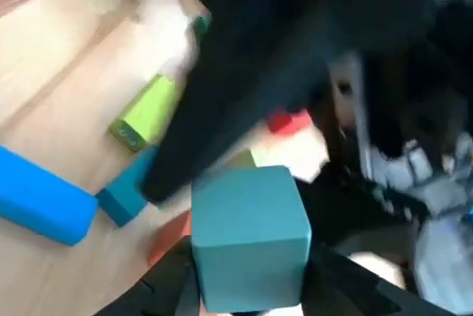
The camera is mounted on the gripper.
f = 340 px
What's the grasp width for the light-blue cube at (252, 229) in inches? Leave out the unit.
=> 1.1
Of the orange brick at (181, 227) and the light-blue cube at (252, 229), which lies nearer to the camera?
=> light-blue cube
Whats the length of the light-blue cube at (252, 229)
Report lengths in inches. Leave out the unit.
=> 1.6
